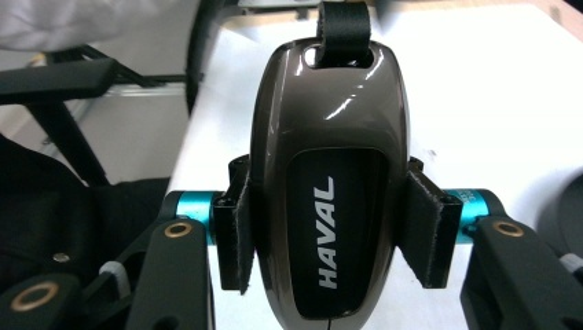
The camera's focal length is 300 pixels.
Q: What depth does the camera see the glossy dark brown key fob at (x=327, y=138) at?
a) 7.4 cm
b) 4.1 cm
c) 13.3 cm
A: a) 7.4 cm
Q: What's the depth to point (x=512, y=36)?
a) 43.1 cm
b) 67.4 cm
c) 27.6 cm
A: a) 43.1 cm
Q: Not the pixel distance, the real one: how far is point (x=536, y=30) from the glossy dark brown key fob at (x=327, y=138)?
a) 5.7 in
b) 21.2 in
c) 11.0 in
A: b) 21.2 in
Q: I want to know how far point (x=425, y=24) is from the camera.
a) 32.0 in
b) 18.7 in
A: b) 18.7 in
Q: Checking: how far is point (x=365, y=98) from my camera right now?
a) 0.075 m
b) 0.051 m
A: a) 0.075 m
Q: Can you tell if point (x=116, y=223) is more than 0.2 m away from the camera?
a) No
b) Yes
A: b) Yes
